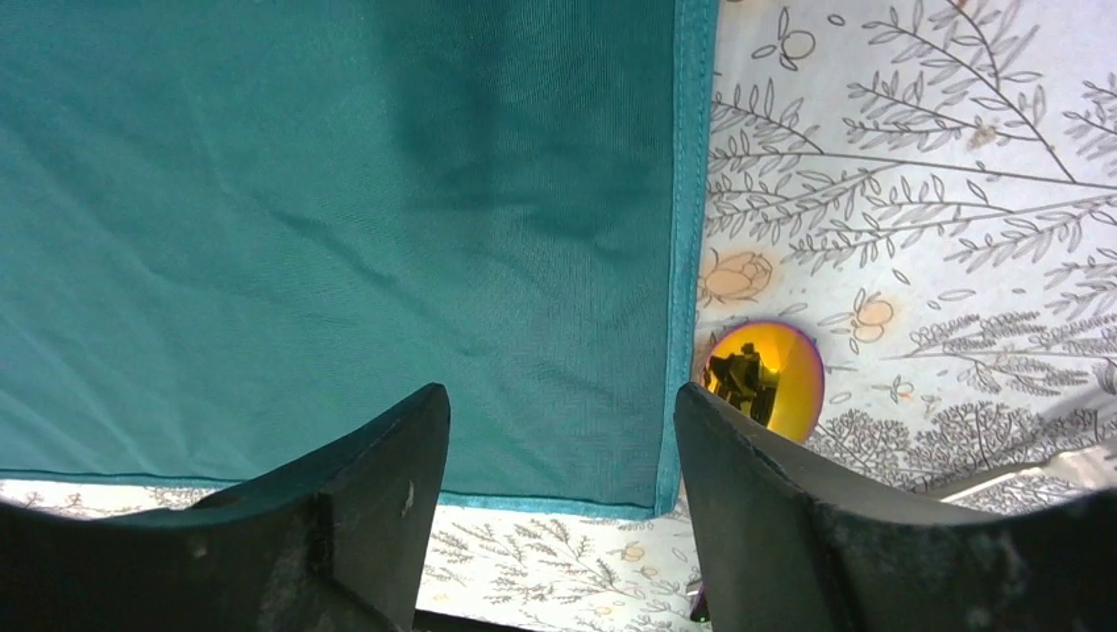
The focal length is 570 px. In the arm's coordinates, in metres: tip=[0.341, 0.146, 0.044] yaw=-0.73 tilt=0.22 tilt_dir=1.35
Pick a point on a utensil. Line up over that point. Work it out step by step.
Utensil: pixel (1083, 466)
Going straight down, the gripper lands at: (575, 300)
Error right in the picture ≈ 0.178 m
Error up in the picture ≈ -0.058 m
Picture right, in the arm's axes = (cos(yaw), sin(yaw)) = (cos(-0.73), sin(-0.73)) = (0.745, -0.667)
Picture up, in the arm's axes = (-sin(yaw), cos(yaw)) = (0.667, 0.745)
Move = error right * picture right + error up * picture up = 0.178 * (0.745, -0.667) + (-0.058) * (0.667, 0.745) = (0.094, -0.162) m
Target = tip + move = (0.341, 0.146) + (0.094, -0.162) = (0.435, -0.016) m
Distance to move = sqrt(0.094^2 + (-0.162)^2) = 0.187 m
Already lined up (within 0.02 m)? 0.187 >= 0.02, so no
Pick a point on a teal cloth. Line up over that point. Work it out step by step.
Teal cloth: pixel (351, 198)
Going straight down, the gripper lands at: (575, 300)
Error right in the picture ≈ -0.065 m
Error up in the picture ≈ 0.033 m
Picture right, in the arm's axes = (cos(yaw), sin(yaw)) = (cos(-0.73), sin(-0.73)) = (0.745, -0.667)
Picture up, in the arm's axes = (-sin(yaw), cos(yaw)) = (0.667, 0.745)
Move = error right * picture right + error up * picture up = -0.065 * (0.745, -0.667) + 0.033 * (0.667, 0.745) = (-0.026, 0.068) m
Target = tip + move = (0.341, 0.146) + (-0.026, 0.068) = (0.315, 0.214) m
Distance to move = sqrt((-0.026)^2 + 0.068^2) = 0.073 m
Already lined up (within 0.02 m)? 0.073 >= 0.02, so no
